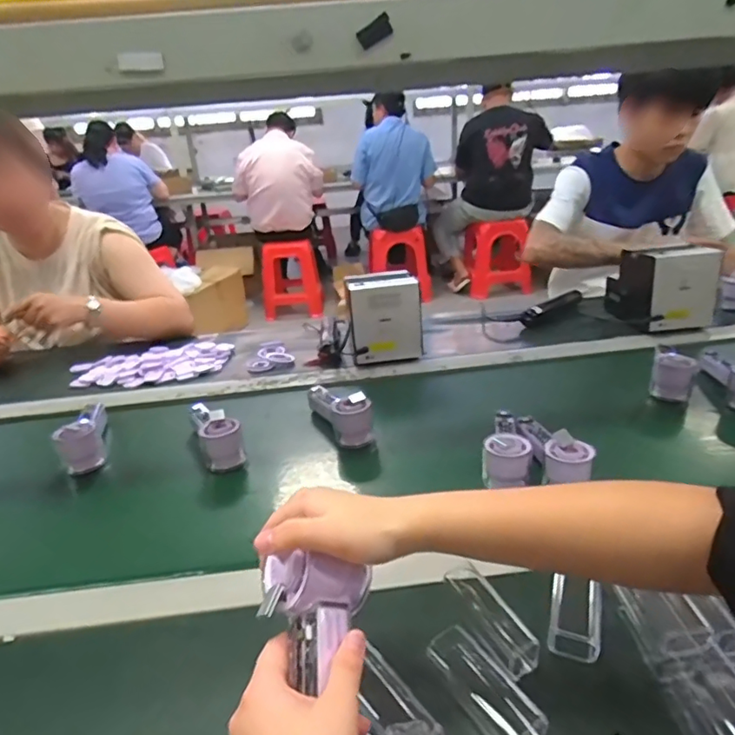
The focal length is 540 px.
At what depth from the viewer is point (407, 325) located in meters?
0.97

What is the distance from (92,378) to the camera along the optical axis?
3.401 ft

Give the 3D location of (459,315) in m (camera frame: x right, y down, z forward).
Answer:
(0.213, -0.120, 1.246)

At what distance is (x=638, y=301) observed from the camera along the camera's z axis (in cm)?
104.5

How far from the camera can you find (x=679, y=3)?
1.267 feet

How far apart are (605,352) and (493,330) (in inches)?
8.76

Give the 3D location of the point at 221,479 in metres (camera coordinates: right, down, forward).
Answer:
(-0.200, 0.153, 0.735)

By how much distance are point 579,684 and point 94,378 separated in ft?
3.12

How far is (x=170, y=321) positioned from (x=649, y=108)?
1.16 metres

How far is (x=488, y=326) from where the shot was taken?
1.13 metres

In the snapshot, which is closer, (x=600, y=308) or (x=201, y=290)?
(x=600, y=308)

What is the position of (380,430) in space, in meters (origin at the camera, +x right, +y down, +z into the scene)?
(0.019, 0.095, 0.810)

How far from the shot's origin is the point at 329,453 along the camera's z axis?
76.3 cm

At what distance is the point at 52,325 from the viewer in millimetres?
1059

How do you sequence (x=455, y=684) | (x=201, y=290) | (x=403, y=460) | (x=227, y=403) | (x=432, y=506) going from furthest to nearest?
1. (x=201, y=290)
2. (x=227, y=403)
3. (x=403, y=460)
4. (x=455, y=684)
5. (x=432, y=506)

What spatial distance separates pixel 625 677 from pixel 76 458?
71.2cm

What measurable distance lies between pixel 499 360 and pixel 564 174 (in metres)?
0.65

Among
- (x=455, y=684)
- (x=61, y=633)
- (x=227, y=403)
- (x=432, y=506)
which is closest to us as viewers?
(x=432, y=506)

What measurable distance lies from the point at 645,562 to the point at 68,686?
478mm

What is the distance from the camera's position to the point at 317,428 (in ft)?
2.72

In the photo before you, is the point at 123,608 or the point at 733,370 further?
the point at 733,370

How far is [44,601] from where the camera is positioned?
0.55m
